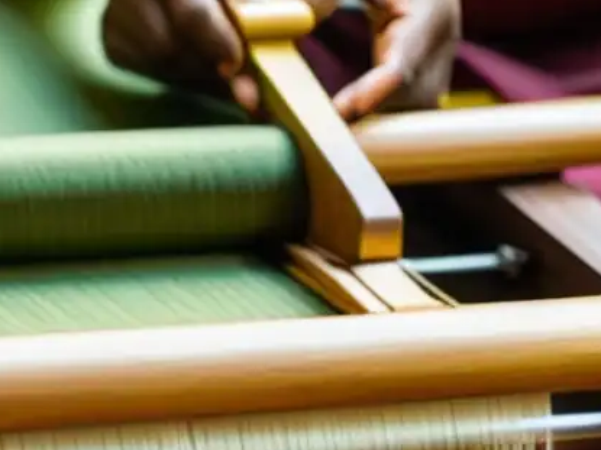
### how far away is the metal rod at [471, 264] from the camera in this shot
Roughly is fine.
1.6 m

### depth from camera for the vertical wooden support at [320, 139]
Roughly is fine.
1.6 m

